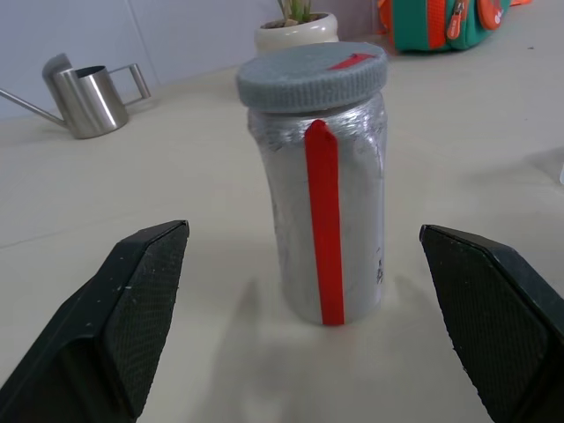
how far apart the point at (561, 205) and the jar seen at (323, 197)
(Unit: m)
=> 0.153 m.
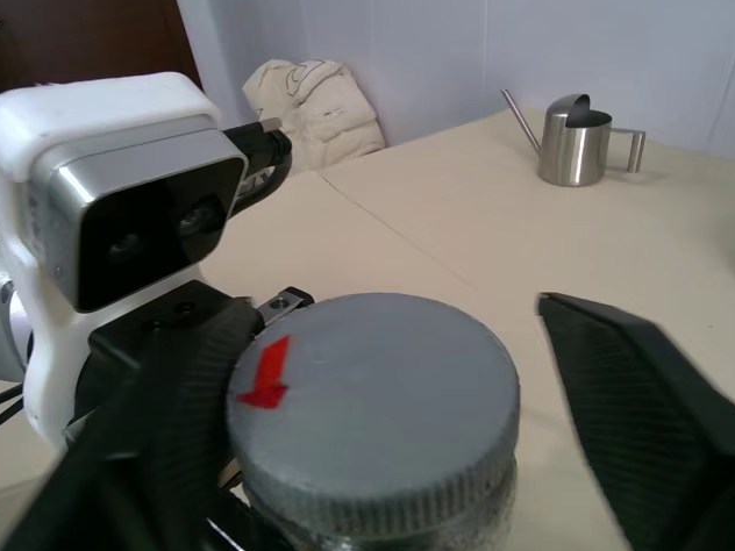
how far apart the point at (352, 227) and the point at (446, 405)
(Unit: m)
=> 0.449 m.
